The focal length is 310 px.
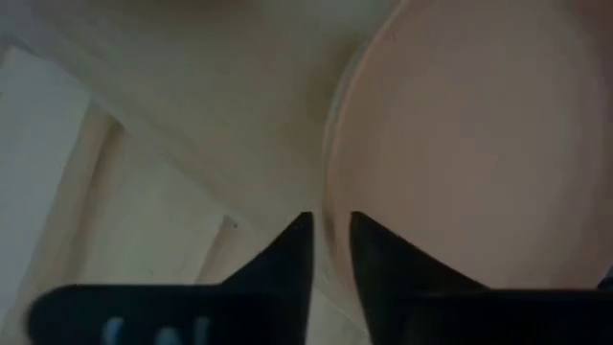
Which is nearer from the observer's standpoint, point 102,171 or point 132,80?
point 132,80

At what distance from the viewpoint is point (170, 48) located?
0.134 metres

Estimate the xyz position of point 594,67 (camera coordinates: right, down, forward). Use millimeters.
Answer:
(149, -56, 161)

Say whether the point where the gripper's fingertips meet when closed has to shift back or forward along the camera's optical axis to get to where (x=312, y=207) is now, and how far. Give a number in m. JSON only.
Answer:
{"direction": "forward", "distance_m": 0.062}

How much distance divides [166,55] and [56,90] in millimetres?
78

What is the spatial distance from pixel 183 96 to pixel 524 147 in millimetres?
180

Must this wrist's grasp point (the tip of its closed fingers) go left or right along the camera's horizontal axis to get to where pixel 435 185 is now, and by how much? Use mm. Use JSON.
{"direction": "right", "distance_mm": 55}

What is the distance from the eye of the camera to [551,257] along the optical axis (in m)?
0.173

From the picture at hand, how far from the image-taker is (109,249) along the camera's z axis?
0.185 meters

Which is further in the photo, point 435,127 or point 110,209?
point 110,209

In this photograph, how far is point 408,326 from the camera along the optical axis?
60 millimetres

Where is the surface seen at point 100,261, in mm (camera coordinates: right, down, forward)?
(-125, 52, 184)

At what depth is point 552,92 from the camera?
0.166 m

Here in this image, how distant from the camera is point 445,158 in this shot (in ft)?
0.525

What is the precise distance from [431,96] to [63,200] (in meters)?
0.207

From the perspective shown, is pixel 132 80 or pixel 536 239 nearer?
pixel 132 80

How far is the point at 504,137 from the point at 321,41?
11.1 centimetres

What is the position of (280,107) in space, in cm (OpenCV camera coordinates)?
(-1.4, -3.3, 15.1)

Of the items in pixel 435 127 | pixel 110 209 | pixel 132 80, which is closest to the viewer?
pixel 132 80

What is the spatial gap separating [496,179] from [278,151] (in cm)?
12.1

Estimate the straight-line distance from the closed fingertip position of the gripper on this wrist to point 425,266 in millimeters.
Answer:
46

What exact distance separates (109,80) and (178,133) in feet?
0.117

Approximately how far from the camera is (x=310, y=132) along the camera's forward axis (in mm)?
159

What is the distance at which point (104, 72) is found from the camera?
5.25 inches

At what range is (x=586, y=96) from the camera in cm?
16.7

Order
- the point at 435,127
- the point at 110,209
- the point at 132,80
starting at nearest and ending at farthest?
the point at 132,80
the point at 435,127
the point at 110,209

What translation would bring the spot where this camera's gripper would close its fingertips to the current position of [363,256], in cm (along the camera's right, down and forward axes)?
(0.5, 0.3, -2.4)
